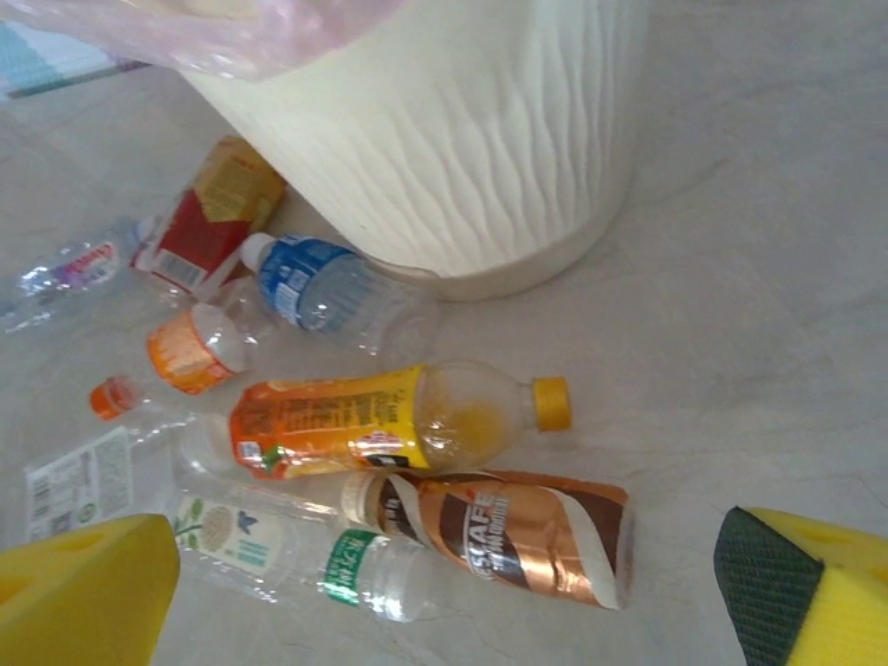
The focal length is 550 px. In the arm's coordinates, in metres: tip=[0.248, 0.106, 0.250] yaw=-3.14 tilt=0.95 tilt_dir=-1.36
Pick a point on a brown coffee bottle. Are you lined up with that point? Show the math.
Brown coffee bottle: pixel (514, 534)
Where the gripper would land if lowered vertically: (558, 579)
Error right in the image ≈ -0.018 m
Error up in the image ≈ 0.020 m
Image right, in the arm's axes = (cos(yaw), sin(yaw)) = (cos(-3.14), sin(-3.14)) = (-1.000, -0.002)
Image up, in the arm's axes = (-sin(yaw), cos(yaw)) = (0.002, -1.000)
Move = error right * image right + error up * image up = -0.018 * (-1.000, -0.002) + 0.020 * (0.002, -1.000) = (0.018, -0.020) m
New position = tip + move = (0.248, 0.106) + (0.018, -0.020) = (0.266, 0.086) m
Distance to move = sqrt(0.018^2 + (-0.020)^2) = 0.027 m
Lined up (within 0.02 m)? 0.027 >= 0.02, so no
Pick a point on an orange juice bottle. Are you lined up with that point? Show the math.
Orange juice bottle: pixel (389, 416)
Where the gripper would land if lowered vertically: (558, 579)
Error right in the image ≈ -0.084 m
Error up in the image ≈ 0.084 m
Image right, in the arm's axes = (cos(yaw), sin(yaw)) = (cos(-3.14), sin(-3.14)) = (-1.000, -0.002)
Image up, in the arm's axes = (-sin(yaw), cos(yaw)) = (0.002, -1.000)
Move = error right * image right + error up * image up = -0.084 * (-1.000, -0.002) + 0.084 * (0.002, -1.000) = (0.084, -0.084) m
New position = tip + move = (0.248, 0.106) + (0.084, -0.084) = (0.332, 0.022) m
Distance to move = sqrt(0.084^2 + (-0.084)^2) = 0.119 m
Lined up (within 0.02 m)? 0.119 >= 0.02, so no
